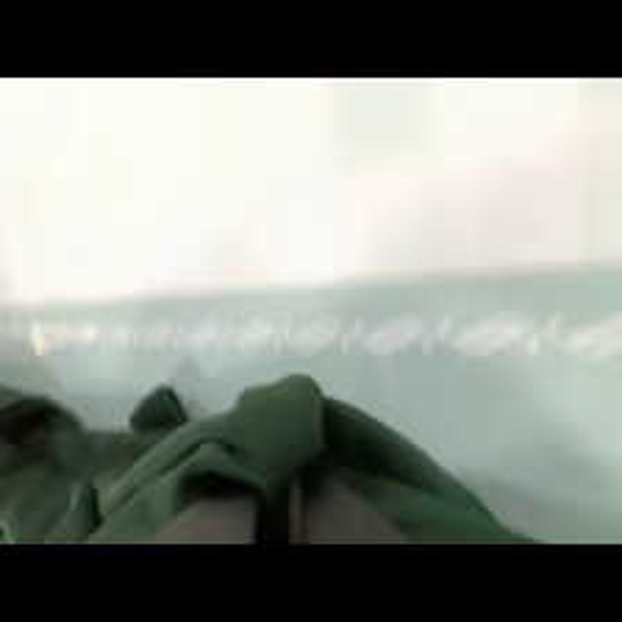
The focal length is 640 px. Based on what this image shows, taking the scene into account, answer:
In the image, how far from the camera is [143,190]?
29.6 cm

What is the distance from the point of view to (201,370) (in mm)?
300

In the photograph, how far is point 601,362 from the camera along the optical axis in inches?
6.73

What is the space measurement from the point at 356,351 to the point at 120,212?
0.149 meters

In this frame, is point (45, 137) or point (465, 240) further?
point (45, 137)

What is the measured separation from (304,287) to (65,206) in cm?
17.1

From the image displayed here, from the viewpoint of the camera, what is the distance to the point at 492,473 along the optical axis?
203 mm

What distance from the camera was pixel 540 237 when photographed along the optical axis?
0.573 ft

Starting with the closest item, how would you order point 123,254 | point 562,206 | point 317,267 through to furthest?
point 562,206 < point 317,267 < point 123,254

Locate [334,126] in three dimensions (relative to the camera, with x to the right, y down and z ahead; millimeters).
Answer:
(22, -74, 214)

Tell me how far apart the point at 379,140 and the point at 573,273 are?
0.240 ft

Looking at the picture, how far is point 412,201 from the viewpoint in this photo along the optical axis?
7.87 inches

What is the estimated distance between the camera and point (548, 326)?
0.587 feet

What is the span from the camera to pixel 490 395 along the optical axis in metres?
0.197

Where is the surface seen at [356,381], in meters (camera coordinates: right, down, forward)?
(0.032, 0.013, 0.235)

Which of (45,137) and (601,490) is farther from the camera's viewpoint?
(45,137)

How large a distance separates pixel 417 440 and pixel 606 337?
74 mm

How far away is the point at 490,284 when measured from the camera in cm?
18.8

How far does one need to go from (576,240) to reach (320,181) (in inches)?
3.50

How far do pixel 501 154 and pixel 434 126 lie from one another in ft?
0.075

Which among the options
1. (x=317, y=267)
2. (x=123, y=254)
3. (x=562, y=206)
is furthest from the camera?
(x=123, y=254)

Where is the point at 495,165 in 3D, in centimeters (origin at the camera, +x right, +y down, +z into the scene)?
(6.3, -5.1, 17.9)
